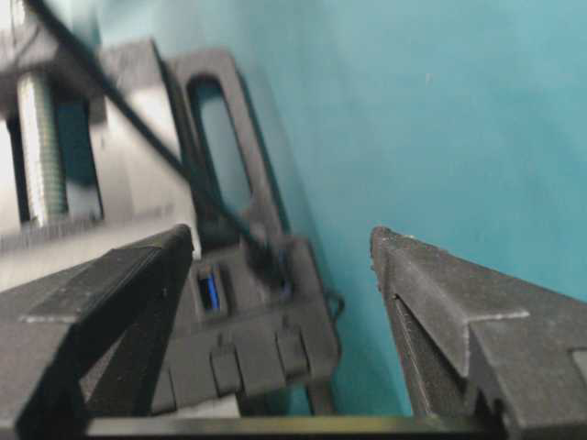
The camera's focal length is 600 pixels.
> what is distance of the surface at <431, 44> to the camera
Depth: 0.289 m.
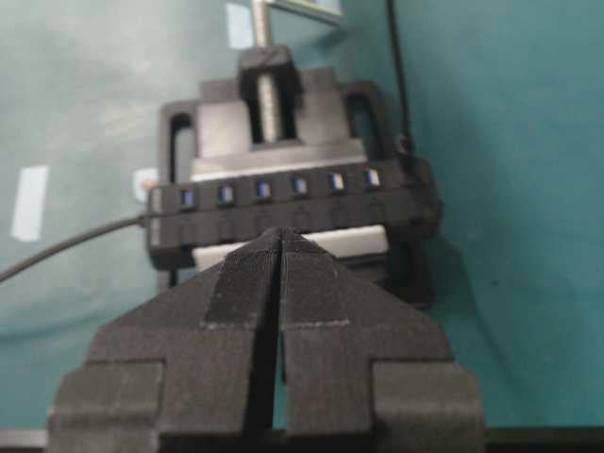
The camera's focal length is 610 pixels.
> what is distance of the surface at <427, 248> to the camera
Depth: 0.386 m.
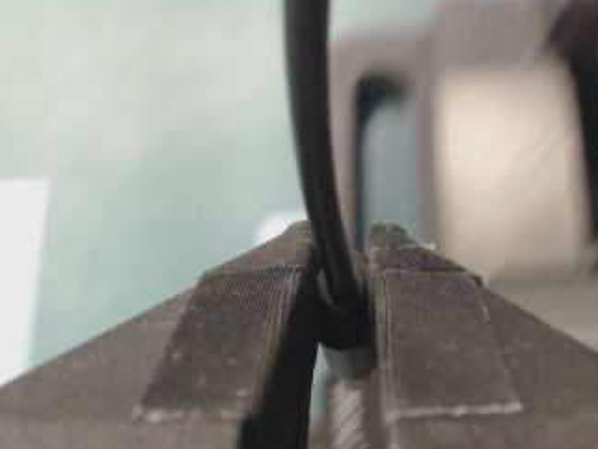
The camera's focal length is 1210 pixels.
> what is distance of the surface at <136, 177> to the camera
Depth: 0.341 m.
